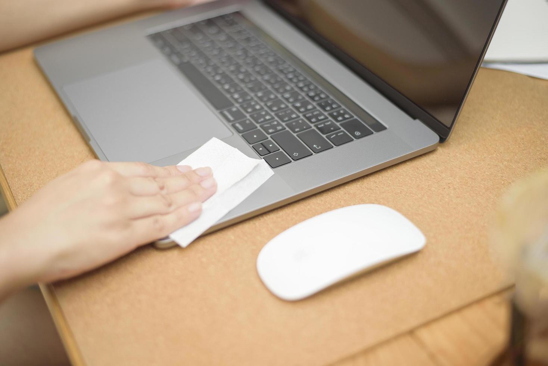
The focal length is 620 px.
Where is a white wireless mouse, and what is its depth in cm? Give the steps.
Location: (334, 248)
Edge pixels: (258, 273), (415, 226)
Span in the image = √((415 − 258)² + (273 − 226)²) = 164 px
Real span ≈ 10.4 cm
Distance from the camera = focal length × real span / span in the image = 620 × 10.4 / 164 = 39.3 cm
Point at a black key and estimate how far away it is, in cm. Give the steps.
Location: (205, 86)
Edge pixels: (181, 63), (227, 107)
Span in the image = √((227 − 181)² + (107 − 63)²) = 64 px
Real span ≈ 5.5 cm
Distance from the camera = focal length × real span / span in the image = 620 × 5.5 / 64 = 53.3 cm
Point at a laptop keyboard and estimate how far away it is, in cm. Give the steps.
Location: (261, 90)
Edge pixels: (167, 29), (339, 145)
Span in the image = √((339 − 167)² + (145 − 29)²) = 207 px
Real span ≈ 17.8 cm
Distance from the camera = focal length × real span / span in the image = 620 × 17.8 / 207 = 53.3 cm
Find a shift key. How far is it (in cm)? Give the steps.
Location: (291, 145)
Edge pixels: (274, 133), (310, 155)
Span in the image = √((310 − 274)² + (155 − 133)²) = 42 px
Real span ≈ 3.2 cm
Distance from the camera = focal length × real span / span in the image = 620 × 3.2 / 42 = 47.2 cm
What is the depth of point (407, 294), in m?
0.397
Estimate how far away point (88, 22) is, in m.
0.656
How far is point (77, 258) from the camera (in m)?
0.393
